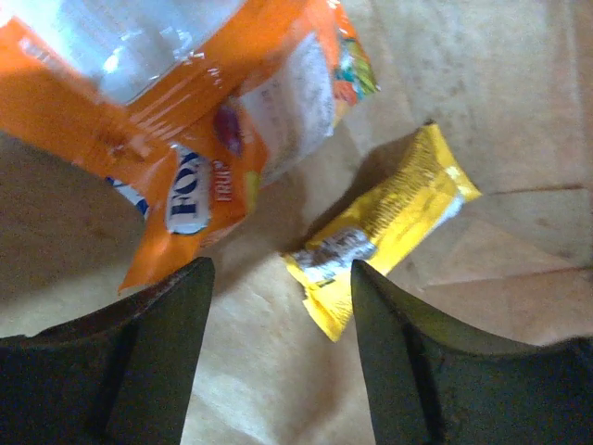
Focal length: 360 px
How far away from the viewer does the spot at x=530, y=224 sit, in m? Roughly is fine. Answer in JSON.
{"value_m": 0.21}
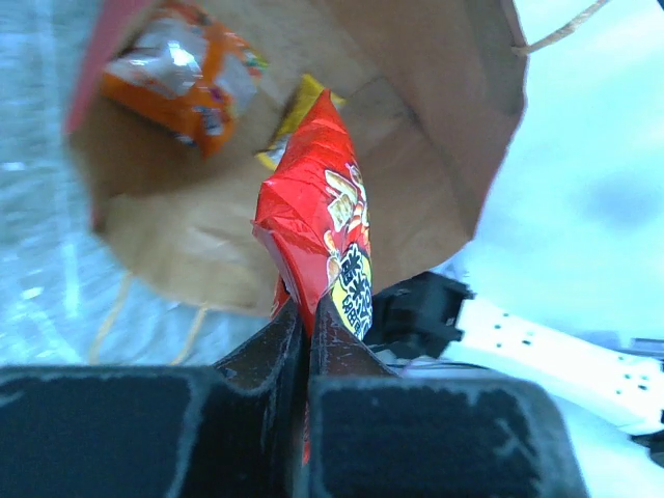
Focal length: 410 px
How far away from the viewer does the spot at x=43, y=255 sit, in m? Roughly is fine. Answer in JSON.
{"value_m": 0.30}
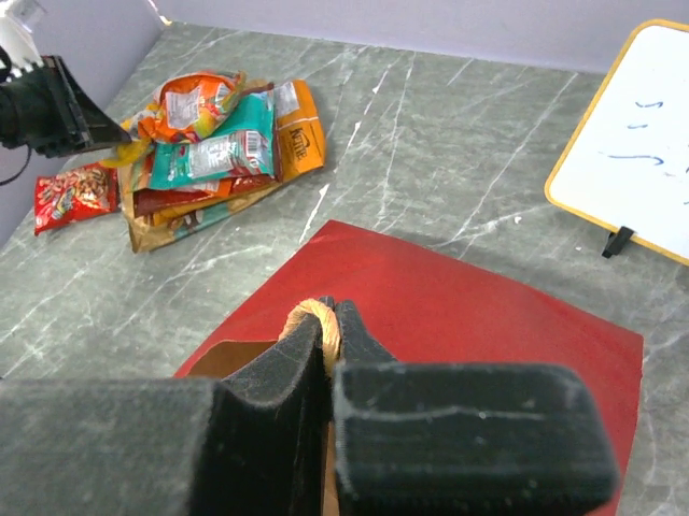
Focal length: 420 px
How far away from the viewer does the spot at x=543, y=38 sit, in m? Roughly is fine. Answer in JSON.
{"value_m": 0.58}
